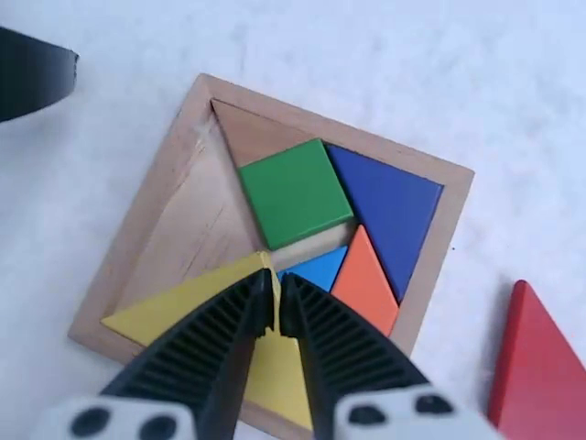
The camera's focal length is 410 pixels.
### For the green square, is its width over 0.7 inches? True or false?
True.

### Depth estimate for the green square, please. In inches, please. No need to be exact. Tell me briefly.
It's roughly 6 inches from the lens.

